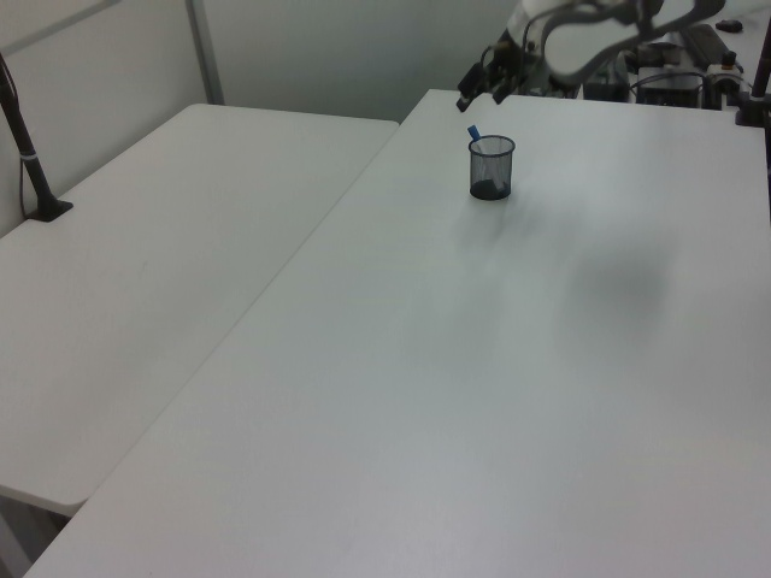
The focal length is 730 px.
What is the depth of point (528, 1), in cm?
113.8
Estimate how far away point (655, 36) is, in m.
0.968
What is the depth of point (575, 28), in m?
1.016
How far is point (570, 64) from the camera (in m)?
1.038
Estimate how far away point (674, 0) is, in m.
0.934
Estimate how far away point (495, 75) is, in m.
1.243
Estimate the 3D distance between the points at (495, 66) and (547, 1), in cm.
15.1
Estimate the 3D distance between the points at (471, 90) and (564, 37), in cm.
24.5
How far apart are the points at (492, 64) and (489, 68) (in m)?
0.007
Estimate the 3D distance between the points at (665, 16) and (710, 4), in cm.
5.3
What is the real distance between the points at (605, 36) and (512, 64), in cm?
23.1
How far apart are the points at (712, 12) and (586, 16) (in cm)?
16.2
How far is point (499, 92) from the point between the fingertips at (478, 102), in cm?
4.7
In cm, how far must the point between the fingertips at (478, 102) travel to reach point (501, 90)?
4.9
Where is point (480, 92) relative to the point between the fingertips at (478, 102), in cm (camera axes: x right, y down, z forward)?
-0.7, -0.1, -7.0
